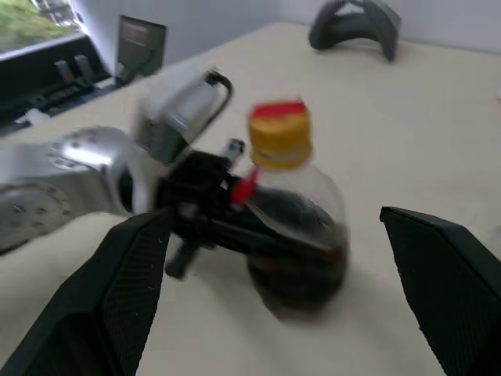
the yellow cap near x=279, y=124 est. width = 1.1 inches
